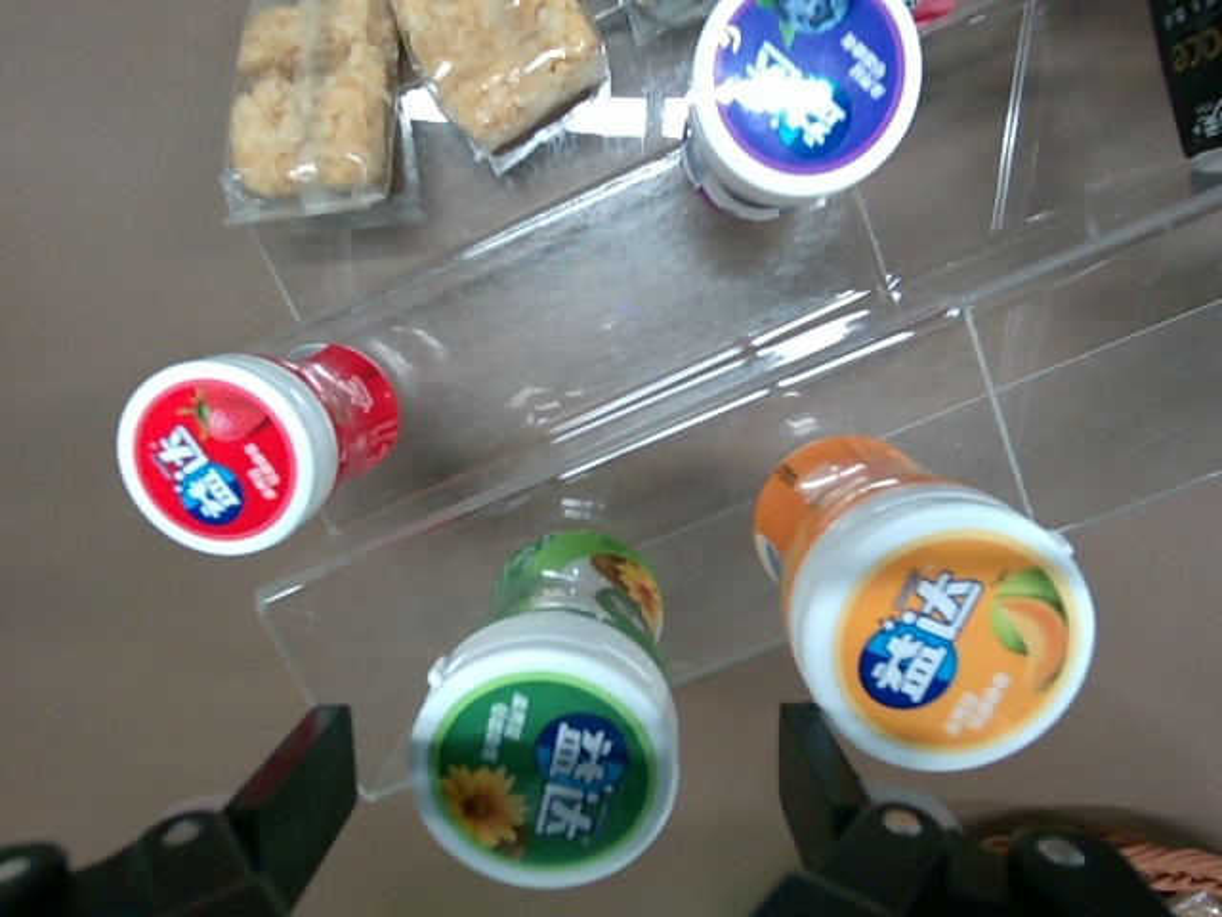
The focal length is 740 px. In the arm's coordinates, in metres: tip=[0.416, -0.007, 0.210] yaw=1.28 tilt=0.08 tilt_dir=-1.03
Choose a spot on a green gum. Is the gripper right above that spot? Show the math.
Green gum: pixel (548, 755)
Spot straight below the gripper: (573, 712)
Offset right in the image ≈ -0.003 m
Offset up in the image ≈ -0.003 m
Image right, in the arm's axes = (cos(yaw), sin(yaw)) = (cos(1.28), sin(1.28)) = (0.287, 0.958)
Image up, in the arm's axes = (-sin(yaw), cos(yaw)) = (-0.958, 0.287)
Move = offset right × image right + offset up × image up = -0.003 × (0.287, 0.958) + (-0.003) × (-0.958, 0.287) = (0.002, -0.004) m
New position = tip + move = (0.416, -0.007) + (0.002, -0.004) = (0.418, -0.011) m
Length of the move = √(0.002² + (-0.004)²) = 0.004 m
Lined up (within 0.02 m)? 0.004 < 0.02, so yes
